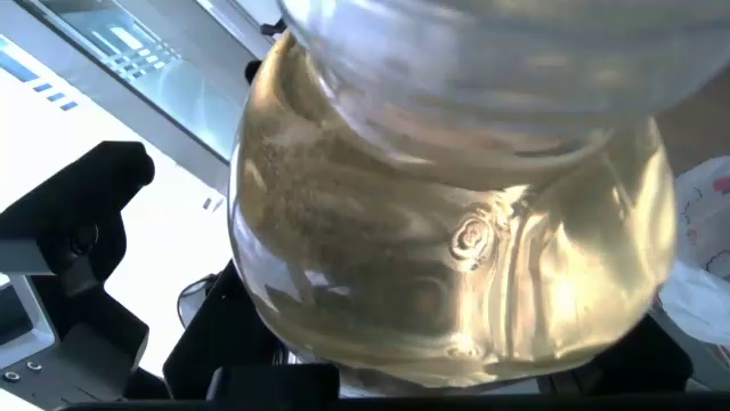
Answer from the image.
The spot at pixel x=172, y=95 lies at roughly 112.5 centimetres from the camera.
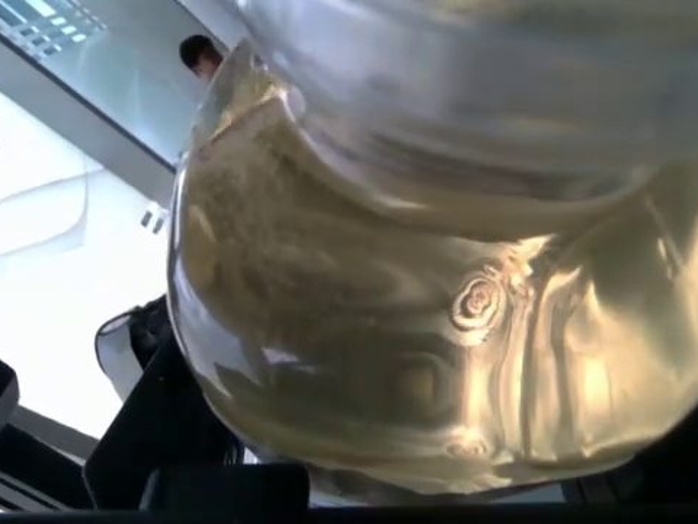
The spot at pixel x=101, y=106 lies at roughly 105.7 centimetres from the camera.
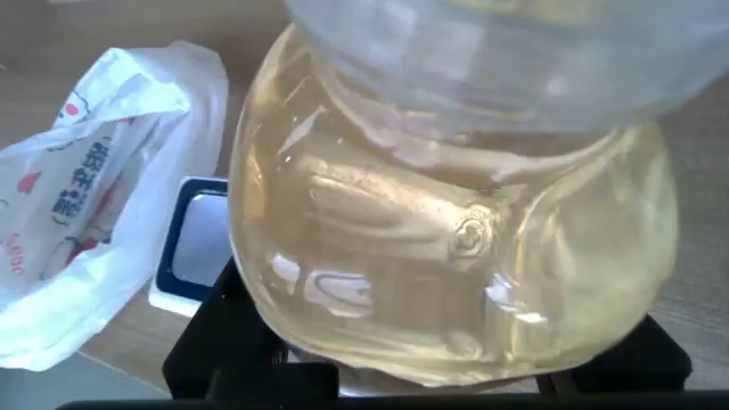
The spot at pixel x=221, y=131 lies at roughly 35.9 centimetres from the camera.
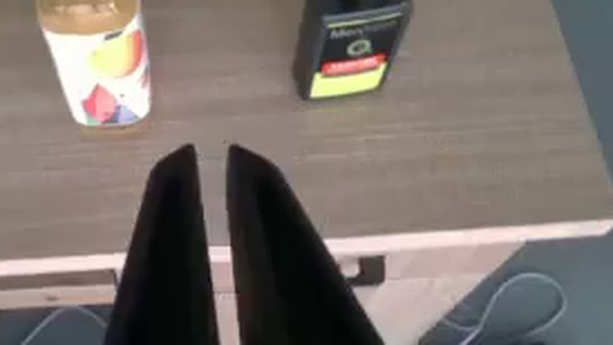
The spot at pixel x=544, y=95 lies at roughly 60.0 centimetres from the camera.
